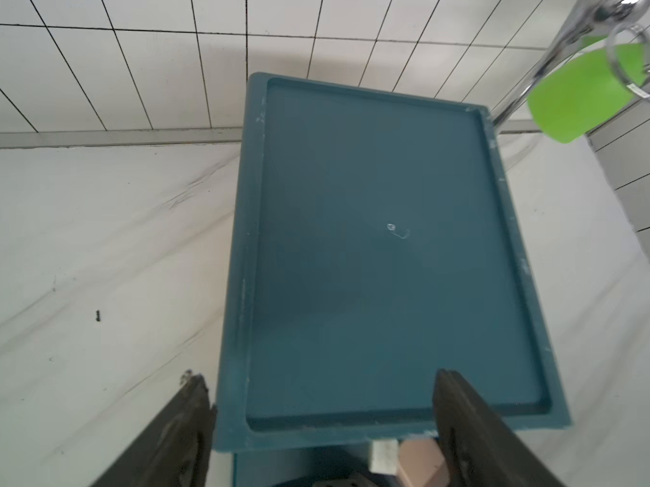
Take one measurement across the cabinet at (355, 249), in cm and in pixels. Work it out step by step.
Actual size ≈ 21.7 cm
Edge pixels: (323, 83), (393, 439)
Apparent size = √((393 − 323)² + (439 − 83)²) = 363 px
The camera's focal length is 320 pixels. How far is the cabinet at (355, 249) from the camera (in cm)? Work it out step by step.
Distance from the camera = focal length × actual size ÷ apparent size = 320 × 21.7 ÷ 363 = 19.1 cm
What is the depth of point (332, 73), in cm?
44.0
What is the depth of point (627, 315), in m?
0.475
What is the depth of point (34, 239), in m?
0.355
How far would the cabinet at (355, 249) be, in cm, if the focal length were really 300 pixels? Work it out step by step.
Distance from the camera = focal length × actual size ÷ apparent size = 300 × 21.7 ÷ 363 = 17.9 cm
